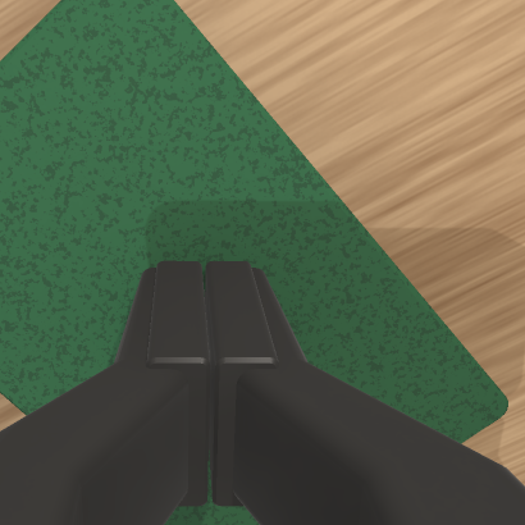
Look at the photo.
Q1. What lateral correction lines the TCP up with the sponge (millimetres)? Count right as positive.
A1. -14

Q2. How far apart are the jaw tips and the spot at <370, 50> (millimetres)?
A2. 68

